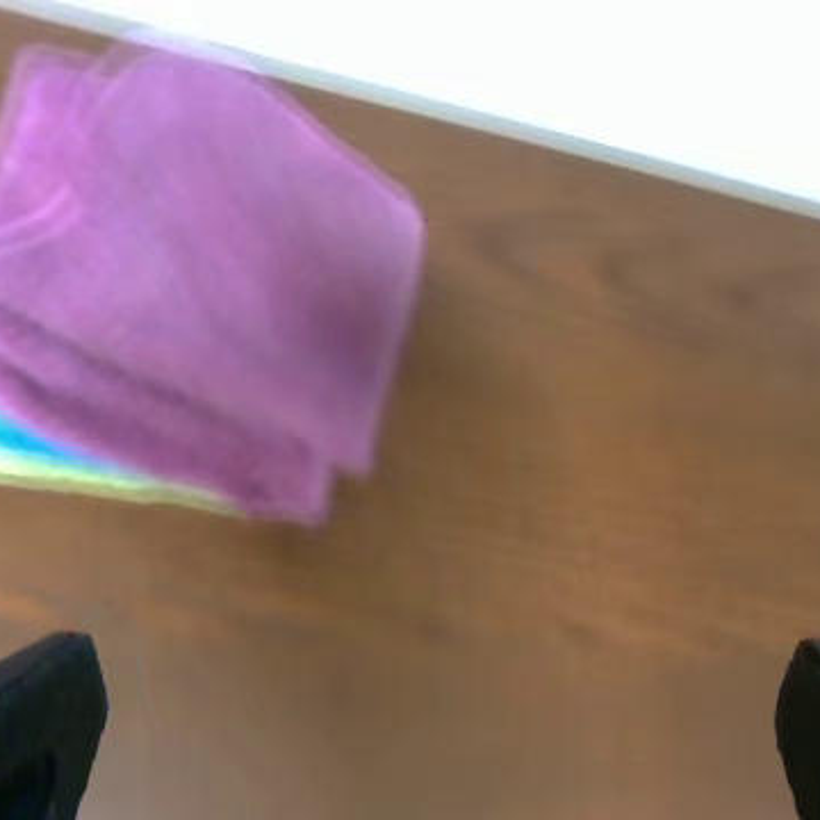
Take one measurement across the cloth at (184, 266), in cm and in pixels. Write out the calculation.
Physical size ≈ 15.6 cm
Endpoints: (115, 462), (253, 75)
Size in the image = √((253 − 115)² + (462 − 75)²) = 411 px
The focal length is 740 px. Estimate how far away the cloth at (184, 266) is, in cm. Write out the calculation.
Distance = focal length × physical size ÷ size in the image = 740 × 15.6 ÷ 411 = 28.1 cm
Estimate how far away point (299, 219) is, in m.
0.28
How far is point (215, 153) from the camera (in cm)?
26.7
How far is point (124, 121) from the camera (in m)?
0.25
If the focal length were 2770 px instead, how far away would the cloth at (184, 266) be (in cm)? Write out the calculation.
Distance = focal length × physical size ÷ size in the image = 2770 × 15.6 ÷ 411 = 105.1 cm
